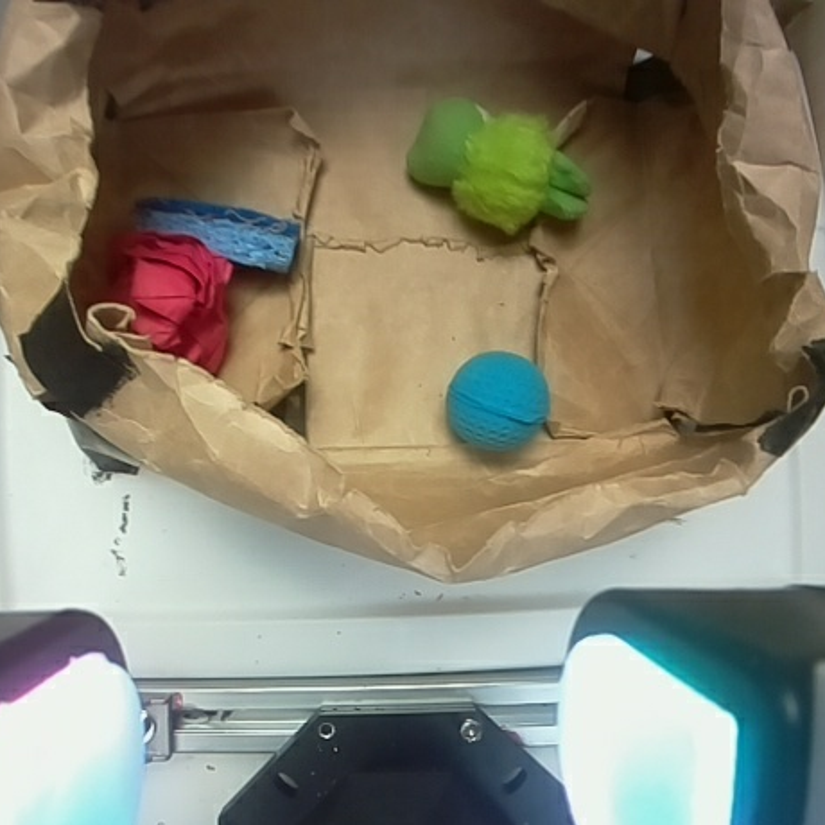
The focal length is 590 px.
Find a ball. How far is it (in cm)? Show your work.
Position in the image: (499, 397)
Opposite edges: (447, 402), (549, 402)
Size in the image = 549 - 447 = 102 px
Real size: about 3.9 cm
Depth = focal length * real size / size in the image = 590 * 3.9 / 102 = 22.6 cm
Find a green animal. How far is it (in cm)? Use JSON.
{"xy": [503, 164], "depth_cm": 22.4}
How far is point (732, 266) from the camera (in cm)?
21.2
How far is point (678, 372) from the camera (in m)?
0.245
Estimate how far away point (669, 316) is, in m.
0.250
